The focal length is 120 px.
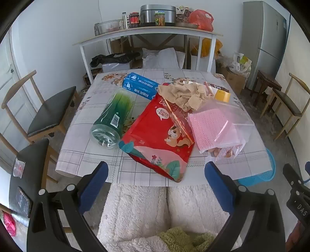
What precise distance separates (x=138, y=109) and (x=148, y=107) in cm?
9.9

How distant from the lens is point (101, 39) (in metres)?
0.68

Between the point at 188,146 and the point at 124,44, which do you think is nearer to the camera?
the point at 188,146

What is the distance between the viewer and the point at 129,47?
148.9 cm

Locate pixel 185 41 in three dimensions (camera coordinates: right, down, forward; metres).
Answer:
(0.395, -1.187, 1.211)

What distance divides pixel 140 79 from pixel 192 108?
15.6 cm

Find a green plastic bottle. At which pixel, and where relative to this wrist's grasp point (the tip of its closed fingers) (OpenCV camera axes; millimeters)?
(111, 120), offset (-89, -56, 99)

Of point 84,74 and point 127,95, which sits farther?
point 84,74

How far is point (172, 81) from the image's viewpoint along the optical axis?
1.547ft

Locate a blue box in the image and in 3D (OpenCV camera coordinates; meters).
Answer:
(140,85), at (-0.038, -0.116, 0.290)

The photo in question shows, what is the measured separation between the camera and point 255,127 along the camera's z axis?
11.28 inches

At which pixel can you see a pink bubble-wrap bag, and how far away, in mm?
(210, 126), 208 mm

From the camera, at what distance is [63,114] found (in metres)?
0.48

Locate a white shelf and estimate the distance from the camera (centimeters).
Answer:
(147,31), 60.2 centimeters

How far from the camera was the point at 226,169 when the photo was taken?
0.21 m

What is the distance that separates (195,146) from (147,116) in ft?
0.42

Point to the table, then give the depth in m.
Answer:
(81, 159), 0.238 m

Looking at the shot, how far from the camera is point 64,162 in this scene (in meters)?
0.23

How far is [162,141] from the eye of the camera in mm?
242

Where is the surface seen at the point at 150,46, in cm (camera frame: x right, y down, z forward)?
(-6.1, -120.2, 140.0)

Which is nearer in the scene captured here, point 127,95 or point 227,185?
point 227,185

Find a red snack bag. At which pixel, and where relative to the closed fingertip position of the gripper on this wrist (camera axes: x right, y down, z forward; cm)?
(160, 135), offset (1.1, -2.4, 11.4)

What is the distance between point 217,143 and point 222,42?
7.057 ft
